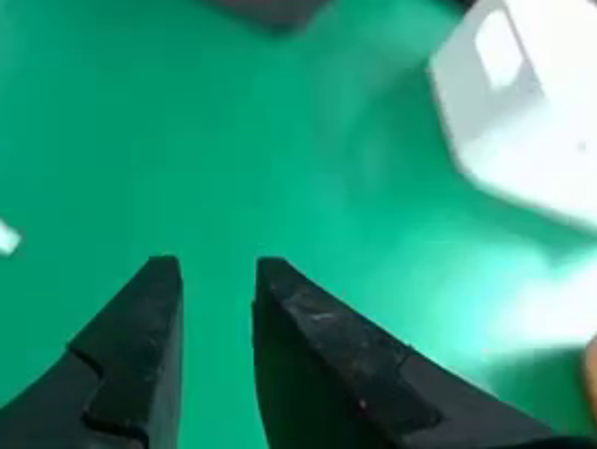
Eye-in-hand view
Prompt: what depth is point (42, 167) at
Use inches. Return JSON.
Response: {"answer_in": 11.4}

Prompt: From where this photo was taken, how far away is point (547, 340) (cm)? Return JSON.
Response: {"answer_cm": 44.7}

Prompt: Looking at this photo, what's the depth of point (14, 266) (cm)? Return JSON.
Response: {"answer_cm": 26.0}

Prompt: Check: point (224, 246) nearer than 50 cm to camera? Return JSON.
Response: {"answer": true}

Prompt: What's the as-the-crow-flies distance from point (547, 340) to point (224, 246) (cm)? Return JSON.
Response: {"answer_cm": 21.6}

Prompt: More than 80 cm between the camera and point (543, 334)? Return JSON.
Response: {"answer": false}

